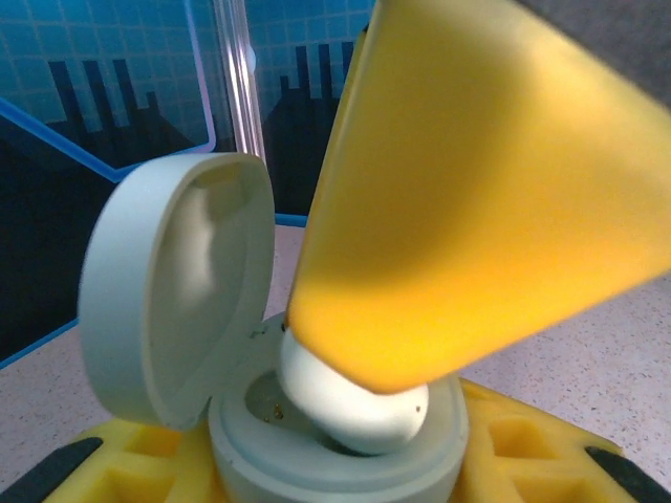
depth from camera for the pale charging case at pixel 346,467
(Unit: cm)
5.0 centimetres.

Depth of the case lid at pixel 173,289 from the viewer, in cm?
5.9 centimetres.

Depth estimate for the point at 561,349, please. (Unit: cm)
39.3 centimetres.

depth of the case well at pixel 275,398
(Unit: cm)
6.4 centimetres.

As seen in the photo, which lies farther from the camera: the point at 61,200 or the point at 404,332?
The point at 61,200.

